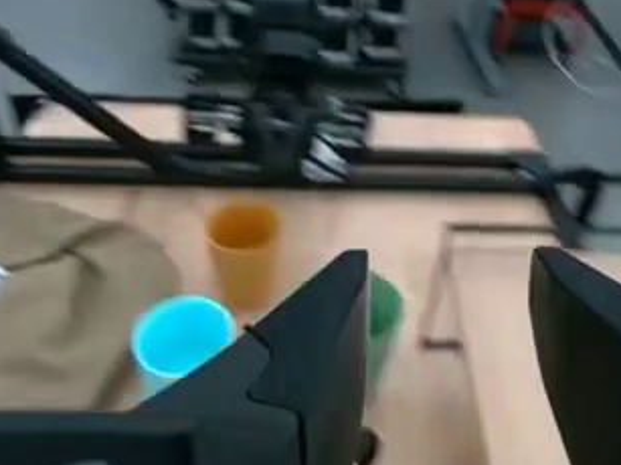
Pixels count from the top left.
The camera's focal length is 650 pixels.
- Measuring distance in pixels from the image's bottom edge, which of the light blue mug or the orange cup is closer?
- The light blue mug.
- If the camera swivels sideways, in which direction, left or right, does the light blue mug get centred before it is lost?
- Left.
